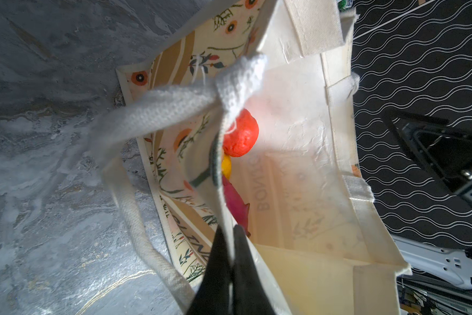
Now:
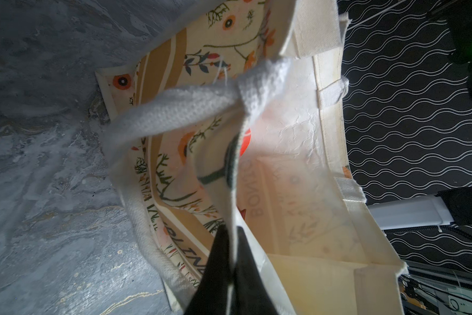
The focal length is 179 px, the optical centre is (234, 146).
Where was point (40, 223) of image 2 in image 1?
[69, 194]
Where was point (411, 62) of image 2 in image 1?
[432, 67]
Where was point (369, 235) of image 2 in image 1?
[373, 234]
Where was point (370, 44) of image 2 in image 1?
[389, 48]
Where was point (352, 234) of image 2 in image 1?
[357, 229]
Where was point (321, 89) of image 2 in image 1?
[330, 86]
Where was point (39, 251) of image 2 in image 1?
[66, 219]
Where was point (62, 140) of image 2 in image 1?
[91, 123]
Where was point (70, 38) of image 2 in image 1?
[102, 35]
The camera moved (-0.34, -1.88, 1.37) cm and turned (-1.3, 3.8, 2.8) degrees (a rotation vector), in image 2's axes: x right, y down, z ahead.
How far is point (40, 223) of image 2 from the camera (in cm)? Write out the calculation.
In image 1: (69, 194)
Lens distortion: small, but non-square pixels can throw off triangulation
Depth ≈ 20.5 cm
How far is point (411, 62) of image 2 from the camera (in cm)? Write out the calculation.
In image 1: (432, 67)
Lens distortion: small, but non-square pixels can throw off triangulation
Depth ≈ 58.0 cm
